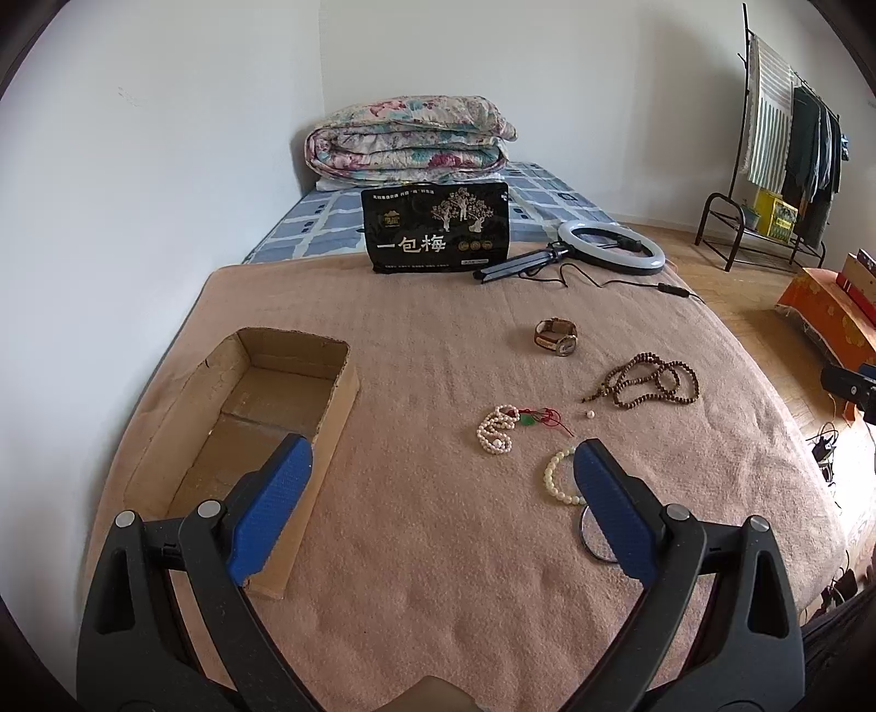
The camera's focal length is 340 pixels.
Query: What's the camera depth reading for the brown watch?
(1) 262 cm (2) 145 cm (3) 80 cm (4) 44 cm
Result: (4)
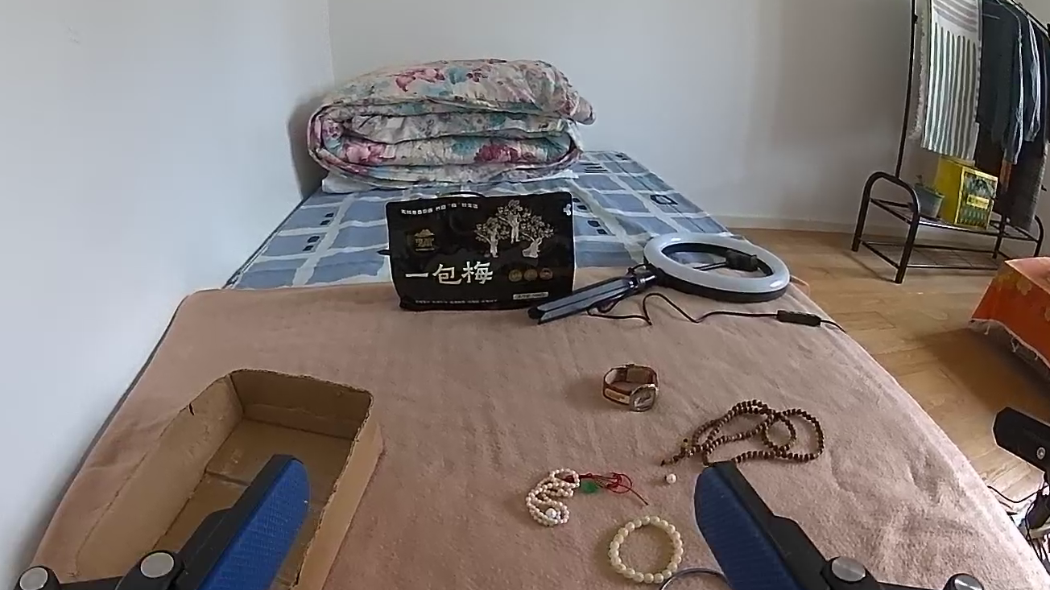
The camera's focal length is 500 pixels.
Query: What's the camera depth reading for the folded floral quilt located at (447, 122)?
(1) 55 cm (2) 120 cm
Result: (2)
